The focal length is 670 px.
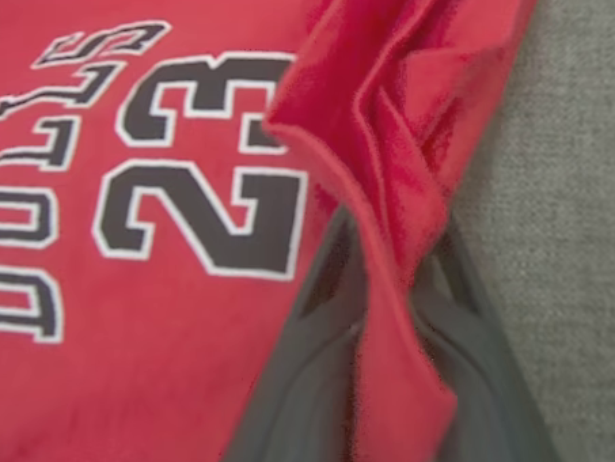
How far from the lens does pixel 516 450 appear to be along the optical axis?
0.206 ft

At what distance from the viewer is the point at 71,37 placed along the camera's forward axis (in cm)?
14.9

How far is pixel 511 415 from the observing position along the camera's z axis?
0.215 feet

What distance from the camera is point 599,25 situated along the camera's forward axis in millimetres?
108

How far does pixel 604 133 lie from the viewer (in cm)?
10.2

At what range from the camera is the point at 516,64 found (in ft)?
0.368

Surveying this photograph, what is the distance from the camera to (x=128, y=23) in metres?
0.142

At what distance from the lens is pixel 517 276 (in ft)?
0.331

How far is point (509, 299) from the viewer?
100 millimetres
